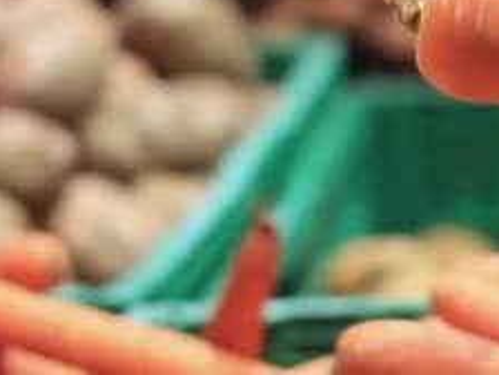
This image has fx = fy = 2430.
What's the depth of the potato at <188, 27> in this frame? Approximately 4.0 ft
